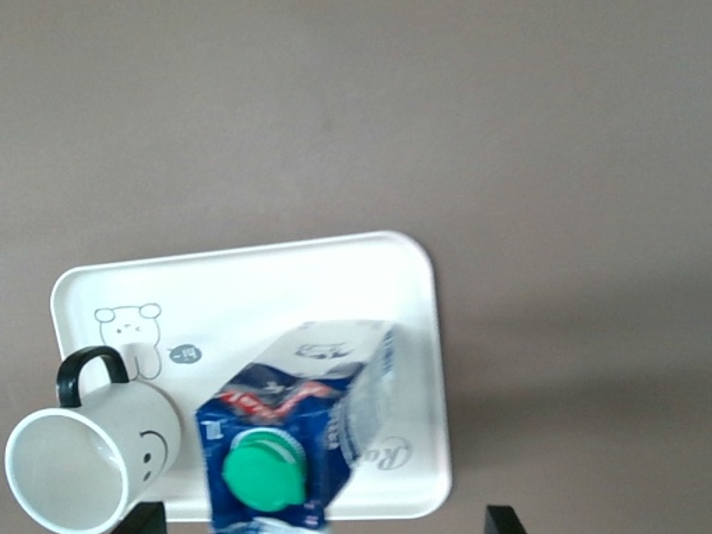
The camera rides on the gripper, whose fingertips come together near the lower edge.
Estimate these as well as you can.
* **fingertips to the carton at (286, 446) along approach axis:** 0.059 m.
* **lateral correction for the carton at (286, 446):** Left.
